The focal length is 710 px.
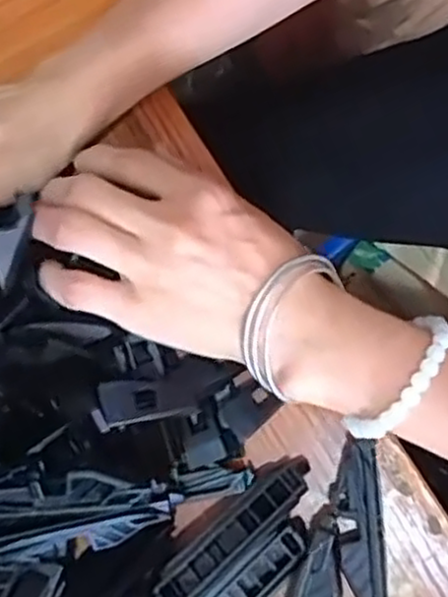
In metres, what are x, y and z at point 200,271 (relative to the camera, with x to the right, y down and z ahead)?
(-0.009, -0.012, 0.291)

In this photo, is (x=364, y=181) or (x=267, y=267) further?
(x=364, y=181)

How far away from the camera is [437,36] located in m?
0.479

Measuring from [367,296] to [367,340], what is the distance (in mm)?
399

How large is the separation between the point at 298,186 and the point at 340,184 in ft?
0.097

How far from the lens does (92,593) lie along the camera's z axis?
319mm

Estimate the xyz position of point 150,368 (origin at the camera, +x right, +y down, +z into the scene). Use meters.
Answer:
(-0.032, 0.030, 0.334)

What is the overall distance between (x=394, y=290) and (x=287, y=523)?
1.253 ft

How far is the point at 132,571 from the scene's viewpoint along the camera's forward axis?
31.9 cm

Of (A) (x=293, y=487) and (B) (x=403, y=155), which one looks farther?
(B) (x=403, y=155)

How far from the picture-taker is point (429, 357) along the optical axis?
29.5 cm

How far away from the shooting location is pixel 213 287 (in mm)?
294

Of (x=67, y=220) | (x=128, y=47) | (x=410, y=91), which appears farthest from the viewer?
(x=410, y=91)

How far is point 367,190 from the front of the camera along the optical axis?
488 millimetres

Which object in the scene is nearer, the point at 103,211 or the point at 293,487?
the point at 103,211

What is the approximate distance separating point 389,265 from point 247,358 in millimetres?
370

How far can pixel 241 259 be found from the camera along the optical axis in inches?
11.58

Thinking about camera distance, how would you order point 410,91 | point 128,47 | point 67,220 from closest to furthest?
point 67,220 → point 128,47 → point 410,91

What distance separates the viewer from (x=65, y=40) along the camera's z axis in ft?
1.258

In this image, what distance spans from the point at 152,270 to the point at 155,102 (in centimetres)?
11.2

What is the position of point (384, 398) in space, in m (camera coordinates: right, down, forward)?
(0.068, 0.042, 0.299)

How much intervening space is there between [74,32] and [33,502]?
238 mm

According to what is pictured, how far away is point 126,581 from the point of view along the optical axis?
1.037 ft
